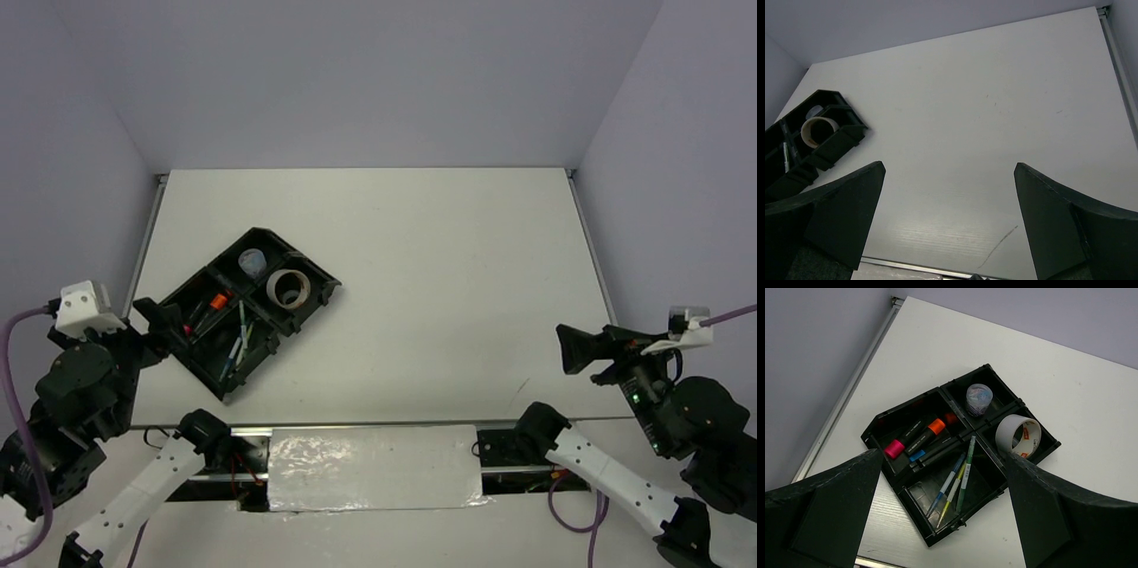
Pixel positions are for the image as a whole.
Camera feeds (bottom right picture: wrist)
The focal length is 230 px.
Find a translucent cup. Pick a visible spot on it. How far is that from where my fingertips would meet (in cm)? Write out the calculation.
Where the fingertips would meet: pixel (942, 455), depth: about 14.9 cm
Translucent cup: pixel (978, 399), depth: about 51.3 cm
Forward = object depth - fingertip depth = 51.3 - 14.9 = 36.4 cm
Right of the fingertips: about 6.8 cm
Down from the fingertips: about -8.6 cm
Distance = sqrt(forward^2 + right^2 + down^2) = sqrt(36.4^2 + 6.8^2 + (-8.6)^2) = 38.0 cm
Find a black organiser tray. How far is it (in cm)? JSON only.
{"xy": [876, 429], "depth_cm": 43.9}
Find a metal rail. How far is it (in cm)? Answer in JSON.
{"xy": [852, 387], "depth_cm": 53.4}
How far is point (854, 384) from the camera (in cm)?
54.0
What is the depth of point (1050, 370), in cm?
66.7
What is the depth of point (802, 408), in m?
0.421
